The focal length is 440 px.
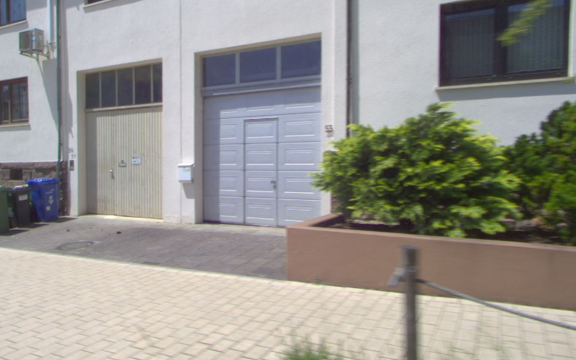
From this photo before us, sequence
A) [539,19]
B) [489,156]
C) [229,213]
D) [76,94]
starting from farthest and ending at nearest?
[76,94] > [229,213] > [489,156] > [539,19]

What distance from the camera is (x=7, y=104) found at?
13.1m

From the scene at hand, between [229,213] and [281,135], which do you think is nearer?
[281,135]

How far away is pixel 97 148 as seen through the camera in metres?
11.5

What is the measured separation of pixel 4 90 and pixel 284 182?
33.2 feet

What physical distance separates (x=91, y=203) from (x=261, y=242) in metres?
6.16

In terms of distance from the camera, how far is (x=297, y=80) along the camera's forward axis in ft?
29.1

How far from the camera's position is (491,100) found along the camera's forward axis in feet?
24.0

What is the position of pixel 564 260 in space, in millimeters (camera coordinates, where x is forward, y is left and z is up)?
(4429, -2556, -721)

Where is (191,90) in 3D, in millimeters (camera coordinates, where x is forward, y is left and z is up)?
(9737, 2164, 1917)

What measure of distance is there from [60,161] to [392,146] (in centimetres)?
944

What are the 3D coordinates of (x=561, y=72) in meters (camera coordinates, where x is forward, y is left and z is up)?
(7.03, -4.01, 1.53)

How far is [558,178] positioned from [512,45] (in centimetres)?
331

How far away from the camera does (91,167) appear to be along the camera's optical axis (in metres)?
11.6

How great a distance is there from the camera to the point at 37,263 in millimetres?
6631

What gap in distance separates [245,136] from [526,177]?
18.1 ft

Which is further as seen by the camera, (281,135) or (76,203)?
(76,203)

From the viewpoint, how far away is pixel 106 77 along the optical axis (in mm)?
11287

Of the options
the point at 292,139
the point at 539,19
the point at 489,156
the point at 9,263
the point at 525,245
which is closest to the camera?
the point at 539,19

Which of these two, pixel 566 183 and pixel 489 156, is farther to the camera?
pixel 489 156

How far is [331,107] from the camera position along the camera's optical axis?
27.5 feet

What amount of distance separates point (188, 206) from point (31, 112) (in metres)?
6.04

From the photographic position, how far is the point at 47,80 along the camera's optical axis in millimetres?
11733
